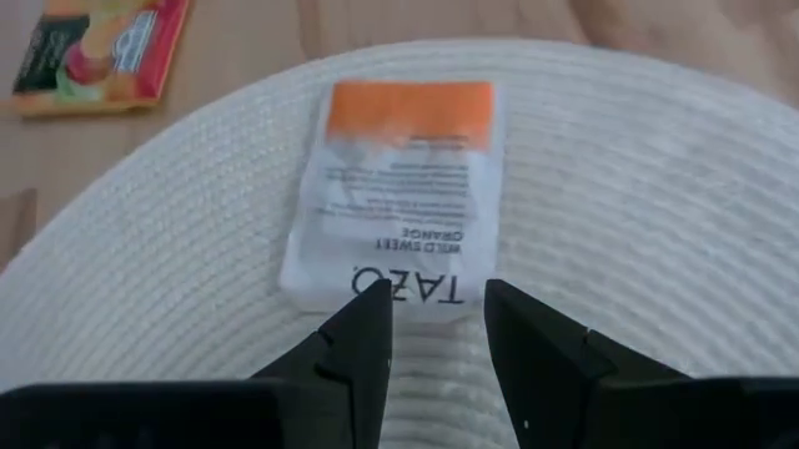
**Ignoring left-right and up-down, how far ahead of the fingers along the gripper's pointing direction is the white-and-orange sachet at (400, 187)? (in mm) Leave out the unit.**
37

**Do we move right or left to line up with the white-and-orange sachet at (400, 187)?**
left

